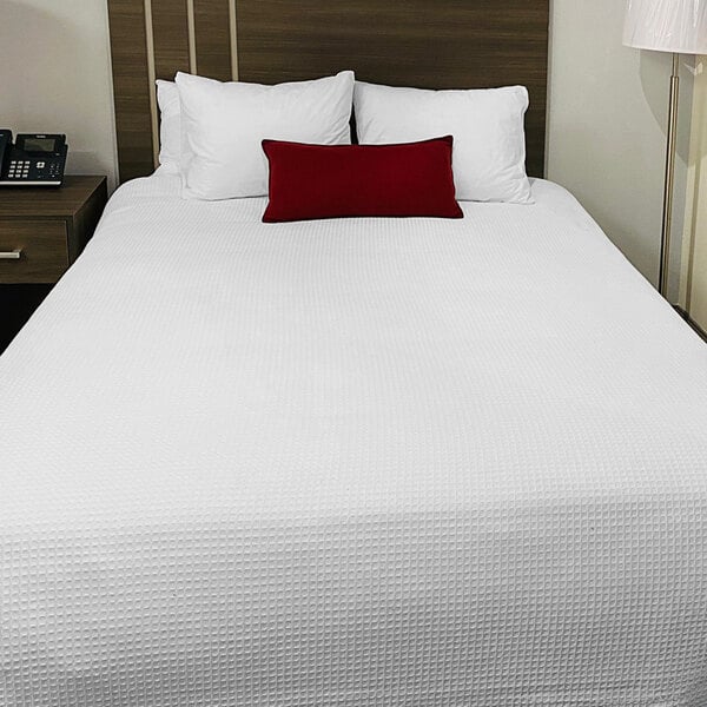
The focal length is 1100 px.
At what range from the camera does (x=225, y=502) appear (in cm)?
158

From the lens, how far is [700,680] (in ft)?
5.49

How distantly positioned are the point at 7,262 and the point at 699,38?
83.6 inches

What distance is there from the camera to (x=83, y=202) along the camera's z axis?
3.31 meters

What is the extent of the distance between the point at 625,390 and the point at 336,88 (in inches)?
70.4

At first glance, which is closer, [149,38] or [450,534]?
[450,534]

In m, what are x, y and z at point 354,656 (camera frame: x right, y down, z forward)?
(0.00, 0.43, 1.58)

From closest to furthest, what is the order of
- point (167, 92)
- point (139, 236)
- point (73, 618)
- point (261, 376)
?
point (73, 618) < point (261, 376) < point (139, 236) < point (167, 92)

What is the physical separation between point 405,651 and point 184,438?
0.47 m

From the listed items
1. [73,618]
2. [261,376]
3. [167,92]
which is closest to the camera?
[73,618]

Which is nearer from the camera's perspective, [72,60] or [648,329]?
[648,329]

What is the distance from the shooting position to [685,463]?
1.67 m

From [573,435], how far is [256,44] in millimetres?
2267

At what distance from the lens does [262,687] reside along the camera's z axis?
5.17 feet

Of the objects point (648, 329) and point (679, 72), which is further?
point (679, 72)

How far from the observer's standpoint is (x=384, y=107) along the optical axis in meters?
3.38

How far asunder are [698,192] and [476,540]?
2545mm

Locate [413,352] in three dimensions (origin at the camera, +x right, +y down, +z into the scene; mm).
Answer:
(111, -1, 2066)

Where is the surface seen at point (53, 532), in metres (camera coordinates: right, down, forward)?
(-0.42, 0.25, 1.55)

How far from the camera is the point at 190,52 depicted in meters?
3.58

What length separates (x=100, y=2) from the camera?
140 inches

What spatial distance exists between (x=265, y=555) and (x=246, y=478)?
120 mm

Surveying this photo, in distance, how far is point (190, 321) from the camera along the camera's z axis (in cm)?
221
